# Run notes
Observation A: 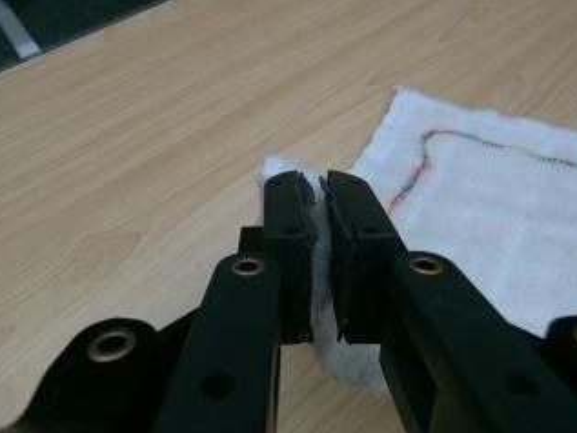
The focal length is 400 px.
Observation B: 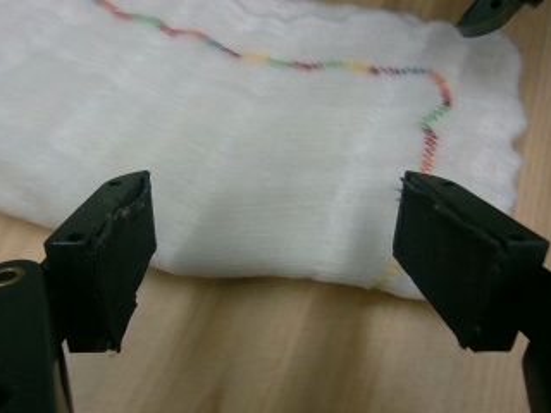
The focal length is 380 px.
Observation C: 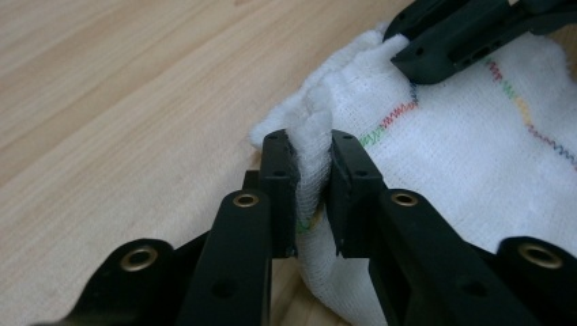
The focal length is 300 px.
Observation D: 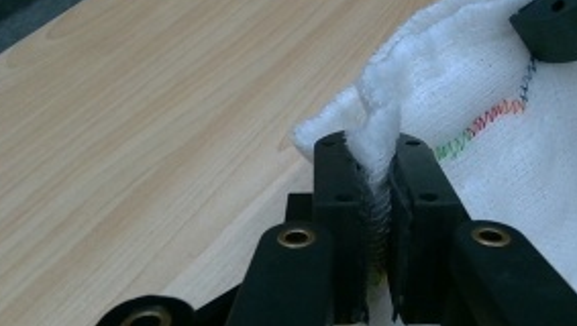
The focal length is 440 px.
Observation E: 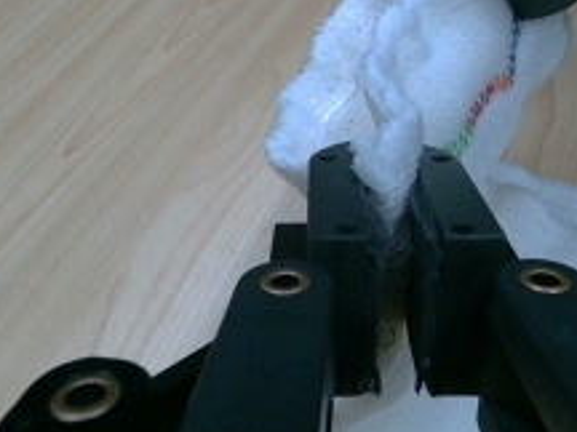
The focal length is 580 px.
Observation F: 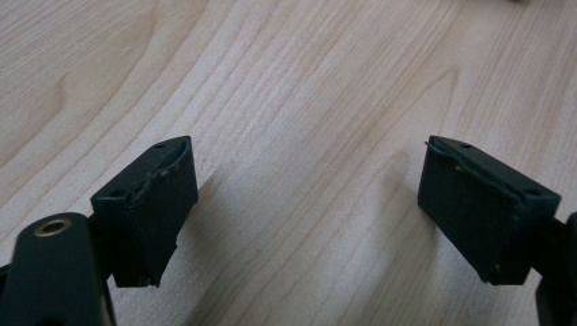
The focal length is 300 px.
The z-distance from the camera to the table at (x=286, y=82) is 12 centimetres.
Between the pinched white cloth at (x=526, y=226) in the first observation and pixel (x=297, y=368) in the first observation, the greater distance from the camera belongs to the pinched white cloth at (x=526, y=226) in the first observation.
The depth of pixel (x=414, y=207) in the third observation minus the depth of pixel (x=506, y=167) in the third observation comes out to -4 centimetres.
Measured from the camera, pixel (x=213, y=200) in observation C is 11 centimetres away.
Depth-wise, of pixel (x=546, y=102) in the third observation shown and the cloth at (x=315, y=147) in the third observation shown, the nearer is the cloth at (x=315, y=147) in the third observation shown.
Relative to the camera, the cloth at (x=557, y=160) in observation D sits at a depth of 13 centimetres.
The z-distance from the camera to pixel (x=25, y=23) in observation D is 145 centimetres.
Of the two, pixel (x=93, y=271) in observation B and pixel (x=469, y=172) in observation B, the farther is pixel (x=469, y=172) in observation B.
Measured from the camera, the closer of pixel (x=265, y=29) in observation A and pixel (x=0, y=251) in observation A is pixel (x=0, y=251) in observation A.
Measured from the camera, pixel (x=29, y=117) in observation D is 25 centimetres away.
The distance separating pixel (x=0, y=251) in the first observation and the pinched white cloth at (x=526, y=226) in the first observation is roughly 26 centimetres.
